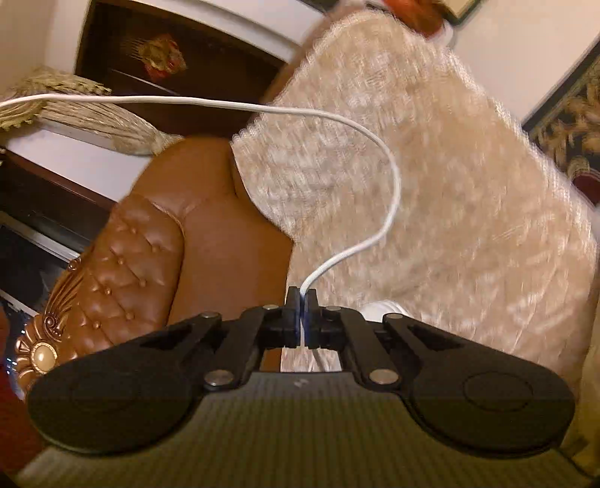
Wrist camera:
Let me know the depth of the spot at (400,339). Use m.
I'd say 0.076 metres.
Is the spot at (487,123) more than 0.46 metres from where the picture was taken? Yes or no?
no
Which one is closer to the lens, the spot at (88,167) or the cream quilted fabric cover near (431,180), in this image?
The cream quilted fabric cover near (431,180) is closer to the camera.
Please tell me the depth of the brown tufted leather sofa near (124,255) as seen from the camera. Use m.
The camera is 0.628 metres from the brown tufted leather sofa near (124,255).
